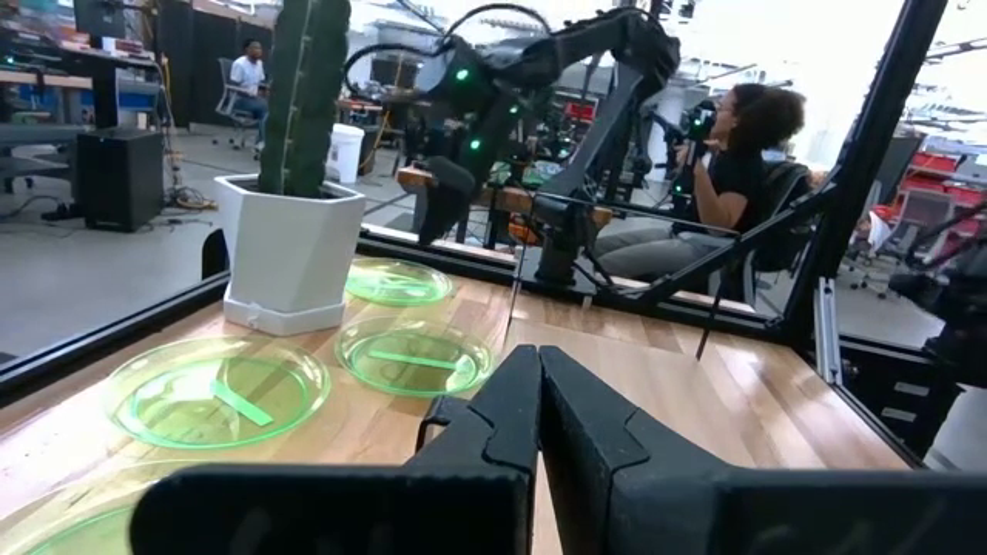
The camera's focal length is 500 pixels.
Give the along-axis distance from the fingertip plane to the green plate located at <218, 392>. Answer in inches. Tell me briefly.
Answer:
9.8 inches more.
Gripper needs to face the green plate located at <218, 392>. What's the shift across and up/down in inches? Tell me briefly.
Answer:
Shift 9.3 inches left and 6.5 inches down.
